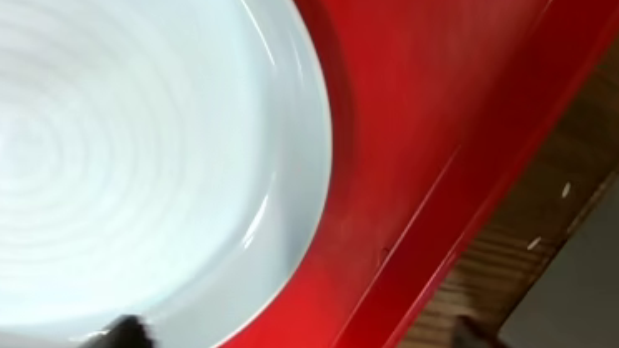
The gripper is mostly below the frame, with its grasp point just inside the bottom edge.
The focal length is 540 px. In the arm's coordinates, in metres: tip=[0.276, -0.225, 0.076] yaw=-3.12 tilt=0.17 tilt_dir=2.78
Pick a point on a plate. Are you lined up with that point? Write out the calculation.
Plate: pixel (52, 115)
Spot straight below the gripper: (256, 127)
Offset right in the image ≈ -0.059 m
Offset up in the image ≈ 0.008 m
Image right, in the arm's axes = (cos(yaw), sin(yaw)) = (cos(-3.12), sin(-3.12)) = (-1.000, -0.022)
Image up, in the arm's axes = (-sin(yaw), cos(yaw)) = (0.022, -1.000)
Move = offset right × image right + offset up × image up = -0.059 × (-1.000, -0.022) + 0.008 × (0.022, -1.000) = (0.059, -0.007) m
Goal = tip + move = (0.276, -0.225) + (0.059, -0.007) = (0.335, -0.232) m
Distance to move = √(0.059² + (-0.007)²) = 0.059 m
Lined up (within 0.02 m)? 0.059 ≥ 0.02, so no
